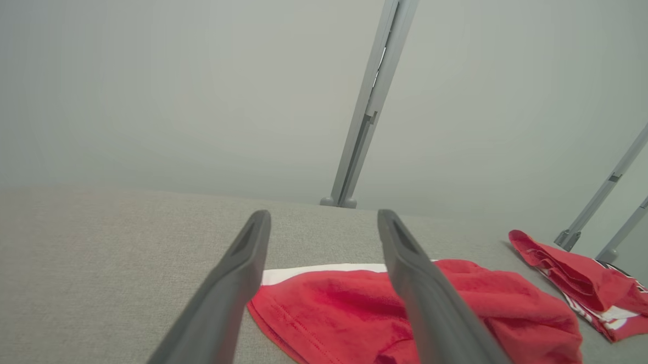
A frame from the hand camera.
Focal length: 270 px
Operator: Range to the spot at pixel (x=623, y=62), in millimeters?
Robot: 723 millimeters
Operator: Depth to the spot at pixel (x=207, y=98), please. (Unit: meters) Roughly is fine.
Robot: 0.57 meters
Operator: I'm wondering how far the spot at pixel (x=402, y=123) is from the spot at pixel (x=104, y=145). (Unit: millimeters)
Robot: 697 millimeters
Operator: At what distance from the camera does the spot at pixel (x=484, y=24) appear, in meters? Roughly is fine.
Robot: 0.64 meters
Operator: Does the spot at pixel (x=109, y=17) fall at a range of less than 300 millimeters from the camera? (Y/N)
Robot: N
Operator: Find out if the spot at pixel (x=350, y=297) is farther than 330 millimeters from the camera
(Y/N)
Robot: N
